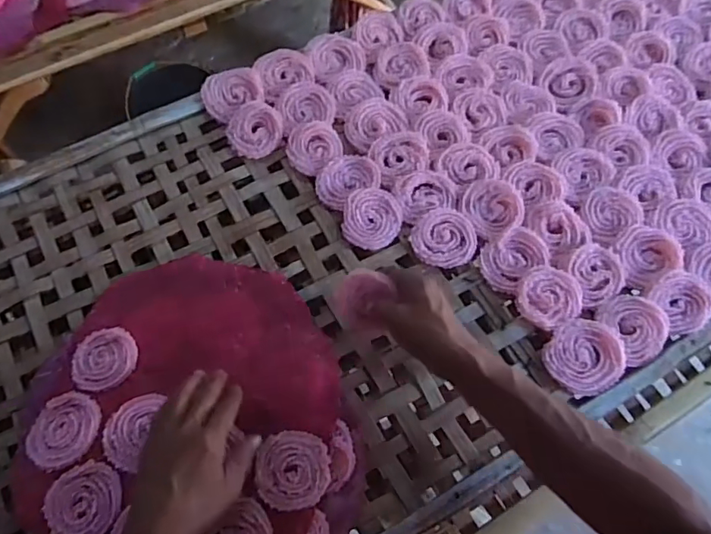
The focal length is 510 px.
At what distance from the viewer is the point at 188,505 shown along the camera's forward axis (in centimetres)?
39.8

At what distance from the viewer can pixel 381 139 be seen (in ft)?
2.147

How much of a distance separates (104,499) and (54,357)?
6.66 inches

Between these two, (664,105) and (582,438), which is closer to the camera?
(582,438)

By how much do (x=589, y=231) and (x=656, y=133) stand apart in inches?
7.03

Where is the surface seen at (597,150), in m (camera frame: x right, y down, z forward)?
(0.310, -0.148, 0.662)

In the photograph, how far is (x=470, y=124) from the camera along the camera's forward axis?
2.217 ft

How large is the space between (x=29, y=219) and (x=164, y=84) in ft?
3.357

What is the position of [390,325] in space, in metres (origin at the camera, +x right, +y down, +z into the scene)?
(0.034, 0.056, 0.487)

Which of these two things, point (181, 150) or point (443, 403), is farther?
point (181, 150)

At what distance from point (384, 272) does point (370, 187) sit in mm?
153

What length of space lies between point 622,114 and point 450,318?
41.5 cm

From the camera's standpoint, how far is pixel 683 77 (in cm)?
71.2

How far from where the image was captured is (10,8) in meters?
0.680

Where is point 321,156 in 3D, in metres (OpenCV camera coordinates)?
(-0.043, -0.138, 0.647)

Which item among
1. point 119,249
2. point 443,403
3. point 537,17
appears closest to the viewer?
point 443,403

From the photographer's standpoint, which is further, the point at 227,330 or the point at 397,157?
the point at 397,157

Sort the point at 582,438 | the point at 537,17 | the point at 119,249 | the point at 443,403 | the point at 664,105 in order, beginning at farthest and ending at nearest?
1. the point at 537,17
2. the point at 664,105
3. the point at 119,249
4. the point at 443,403
5. the point at 582,438

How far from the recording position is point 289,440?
501 mm

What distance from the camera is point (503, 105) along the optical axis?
69.1cm

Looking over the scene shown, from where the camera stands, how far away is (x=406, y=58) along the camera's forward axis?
0.712m

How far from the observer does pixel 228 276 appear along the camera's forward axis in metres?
0.592

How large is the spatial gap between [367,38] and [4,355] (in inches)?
24.00
